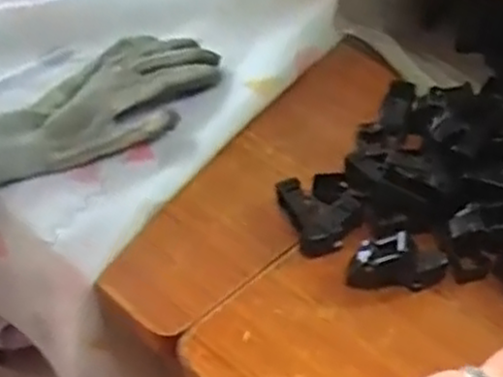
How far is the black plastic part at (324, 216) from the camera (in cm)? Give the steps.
Edges: (291, 177), (327, 254)
Physical size ~ 5.9 cm
Apparent size = sqrt((327 - 291)**2 + (254 - 177)**2) = 85 px
Focal length ~ 740 px
Distance from the camera = focal length * physical size / apparent size = 740 * 5.9 / 85 = 51.4 cm
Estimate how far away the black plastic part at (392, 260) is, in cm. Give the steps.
Edges: (348, 265), (448, 266)
Physical size ~ 6.6 cm
Apparent size = sqrt((448 - 348)**2 + (266 - 265)**2) = 100 px
Distance from the camera = focal length * physical size / apparent size = 740 * 6.6 / 100 = 48.8 cm
